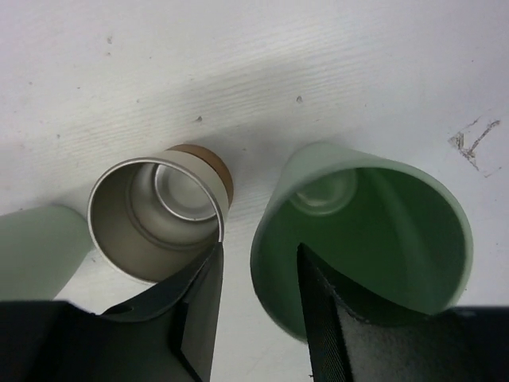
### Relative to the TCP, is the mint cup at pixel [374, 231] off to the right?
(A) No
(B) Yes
B

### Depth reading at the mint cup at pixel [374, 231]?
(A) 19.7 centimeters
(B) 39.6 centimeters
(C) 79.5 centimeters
A

